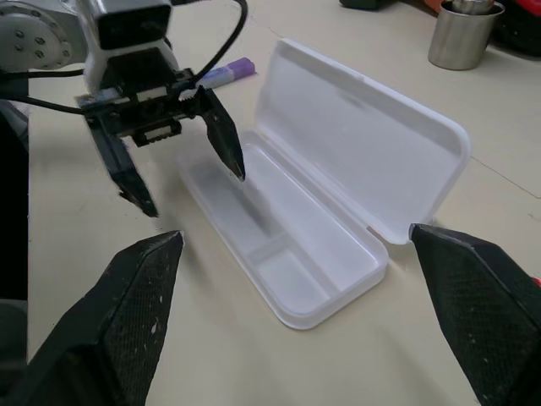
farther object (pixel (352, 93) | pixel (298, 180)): pixel (298, 180)
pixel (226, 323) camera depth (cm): 22.1
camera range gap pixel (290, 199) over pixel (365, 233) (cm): 4.0
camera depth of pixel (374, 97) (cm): 23.3
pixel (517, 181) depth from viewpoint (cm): 32.2
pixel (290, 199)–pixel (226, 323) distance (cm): 12.2
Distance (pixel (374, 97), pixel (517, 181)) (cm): 19.8
